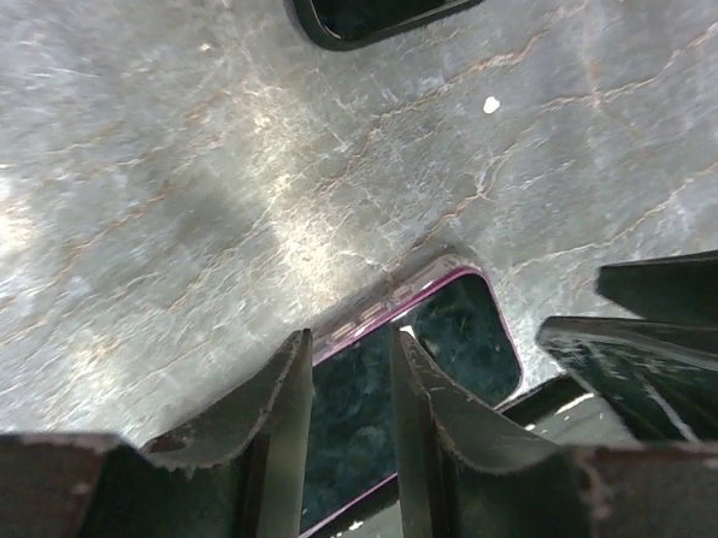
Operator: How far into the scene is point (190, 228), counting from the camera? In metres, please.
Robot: About 0.179 m.
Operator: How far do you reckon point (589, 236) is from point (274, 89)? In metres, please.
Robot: approx 0.170 m
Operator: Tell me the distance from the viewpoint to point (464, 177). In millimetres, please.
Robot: It's roughly 218 mm from the lens.
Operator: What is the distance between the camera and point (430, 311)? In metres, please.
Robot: About 0.217 m from the camera.
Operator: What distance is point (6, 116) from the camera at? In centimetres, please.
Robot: Roughly 14.9 cm.
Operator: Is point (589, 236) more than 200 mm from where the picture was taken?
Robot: Yes.
